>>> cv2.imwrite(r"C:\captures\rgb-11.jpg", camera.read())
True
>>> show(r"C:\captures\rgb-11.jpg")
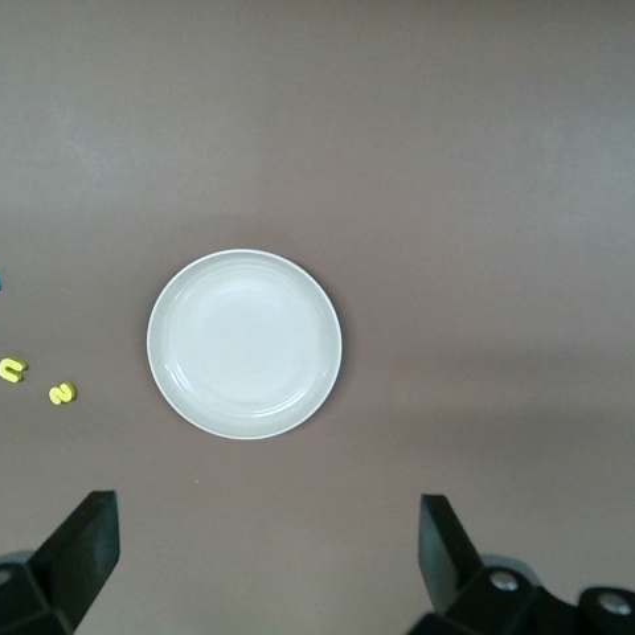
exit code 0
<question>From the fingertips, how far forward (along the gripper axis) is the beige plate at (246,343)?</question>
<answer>14.9in</answer>
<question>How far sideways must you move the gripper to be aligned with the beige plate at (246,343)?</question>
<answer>2.0in left</answer>
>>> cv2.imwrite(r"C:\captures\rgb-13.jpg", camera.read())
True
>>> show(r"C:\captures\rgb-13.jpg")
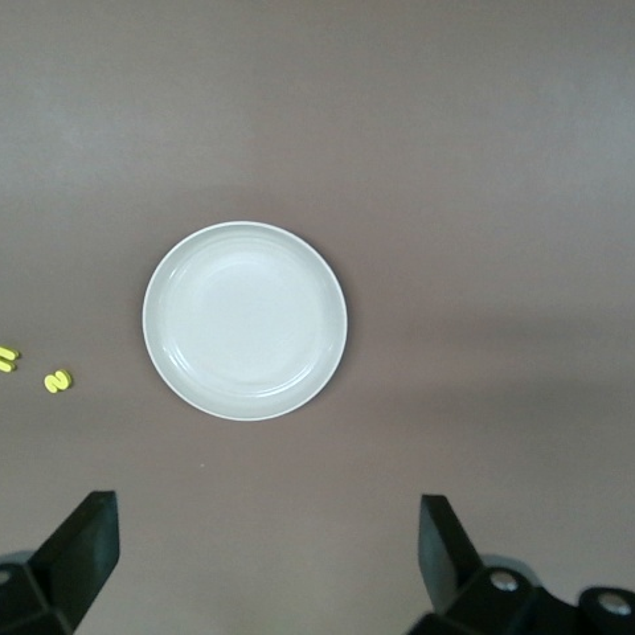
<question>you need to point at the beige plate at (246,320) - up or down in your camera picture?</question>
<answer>up</answer>
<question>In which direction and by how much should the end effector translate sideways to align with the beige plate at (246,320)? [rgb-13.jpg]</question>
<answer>1.9in left</answer>
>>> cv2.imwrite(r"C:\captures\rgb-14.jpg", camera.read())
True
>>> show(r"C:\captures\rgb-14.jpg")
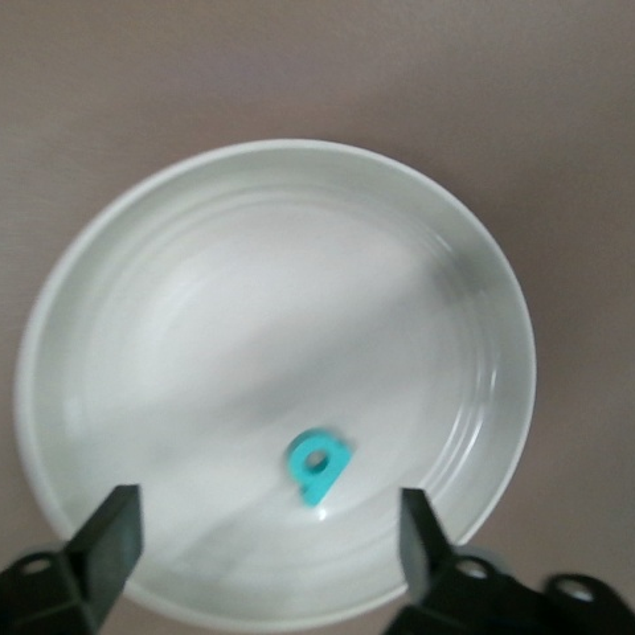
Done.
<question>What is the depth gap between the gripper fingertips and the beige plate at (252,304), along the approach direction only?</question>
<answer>2.0in</answer>
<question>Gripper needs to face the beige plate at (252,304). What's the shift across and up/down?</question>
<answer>0.4in left, then 2.4in up</answer>
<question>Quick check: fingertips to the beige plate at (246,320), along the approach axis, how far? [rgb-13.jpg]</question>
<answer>14.1in</answer>
